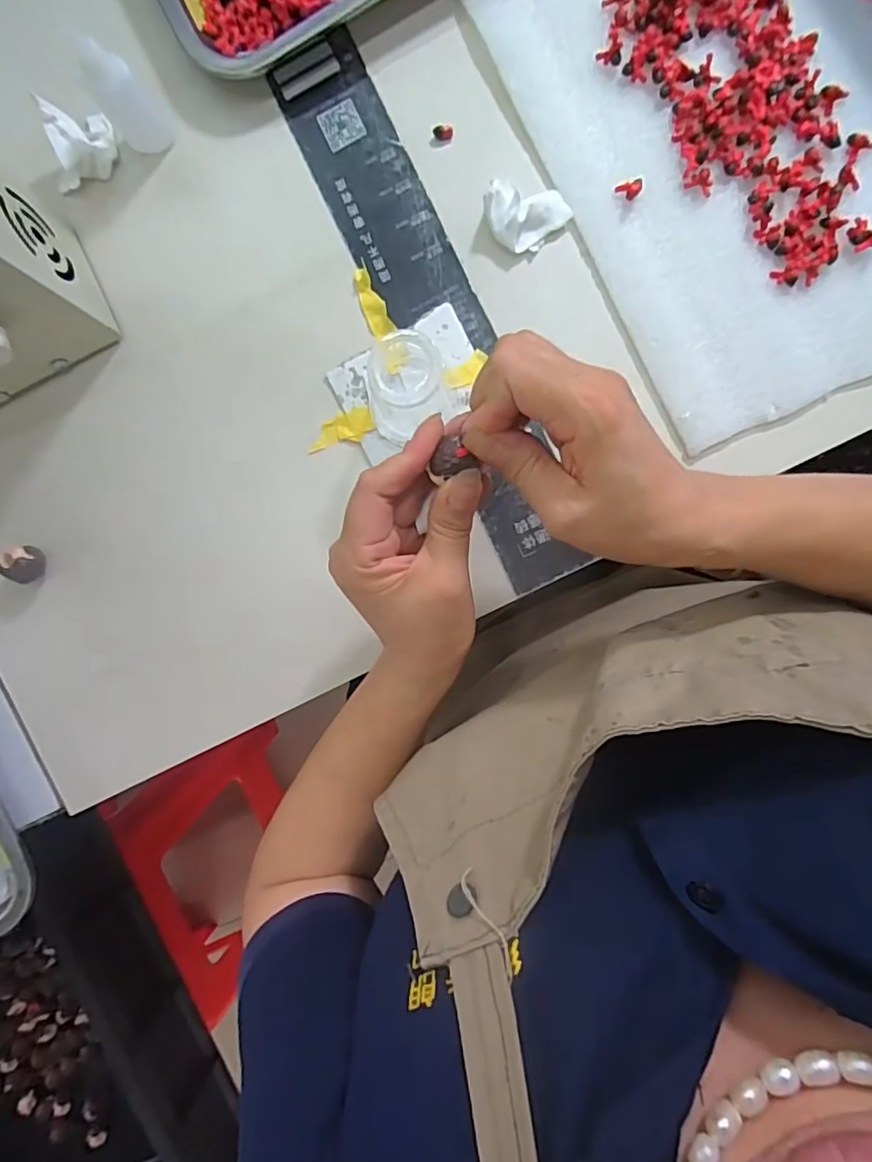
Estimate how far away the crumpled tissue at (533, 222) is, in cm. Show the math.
Endpoints: (484, 215), (573, 215)
Physical span ≈ 5.3 cm
Apparent span = 573 - 484 = 89 px
Focal length ≈ 560 px
Distance = focal length · physical span / apparent span = 560 · 5.3 / 89 = 33.3 cm
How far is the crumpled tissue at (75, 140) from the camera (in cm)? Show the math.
Endpoints: (39, 96), (67, 193)
Physical span ≈ 6.4 cm
Apparent span = √((67 - 39)² + (193 - 96)²) = 101 px
Distance = focal length · physical span / apparent span = 560 · 6.4 / 101 = 35.5 cm
